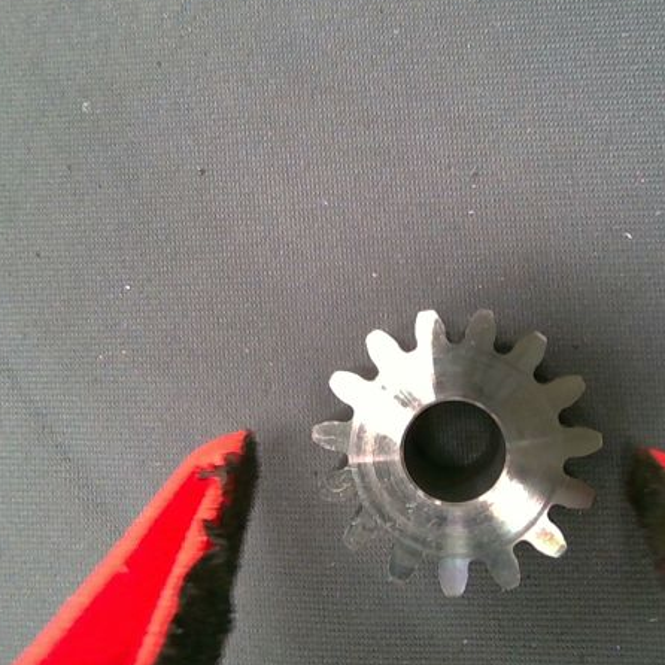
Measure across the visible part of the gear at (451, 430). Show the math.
Actual size ≈ 4.2 cm
Opposite edges: (416, 324), (504, 588)
Apparent size = sqrt((504 - 416)^2 + (588 - 324)^2) = 278 px
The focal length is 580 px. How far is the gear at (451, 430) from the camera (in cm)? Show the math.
Distance = focal length * actual size / apparent size = 580 * 4.2 / 278 = 8.8 cm
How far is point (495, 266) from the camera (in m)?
0.108
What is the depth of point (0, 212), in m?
0.116
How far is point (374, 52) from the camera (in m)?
0.111
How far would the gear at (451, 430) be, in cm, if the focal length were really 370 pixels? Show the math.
Distance = focal length * actual size / apparent size = 370 * 4.2 / 278 = 5.6 cm
